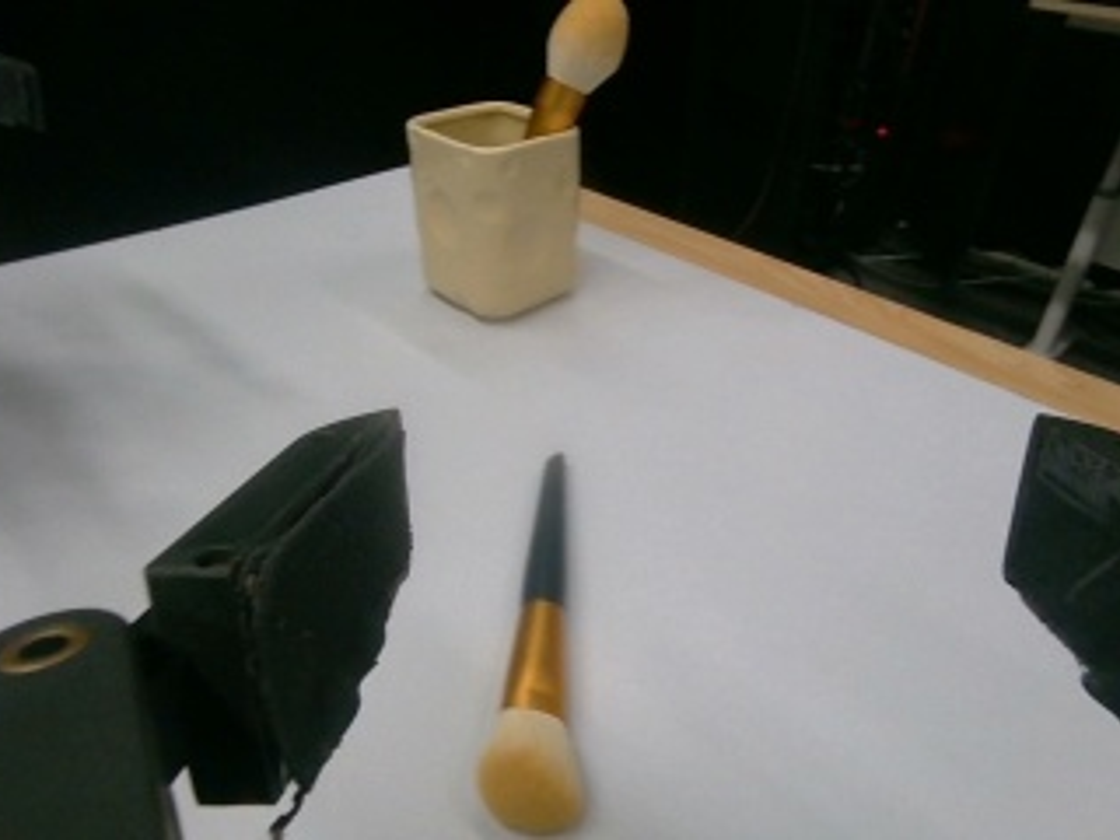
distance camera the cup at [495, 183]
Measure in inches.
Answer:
Approximately 16.4 inches
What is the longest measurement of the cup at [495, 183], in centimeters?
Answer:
Approximately 13.9 centimeters
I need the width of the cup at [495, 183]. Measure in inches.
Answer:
Approximately 3.7 inches
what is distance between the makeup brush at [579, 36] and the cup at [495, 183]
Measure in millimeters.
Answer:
Approximately 90 millimeters
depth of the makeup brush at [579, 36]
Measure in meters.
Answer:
Approximately 0.408 meters
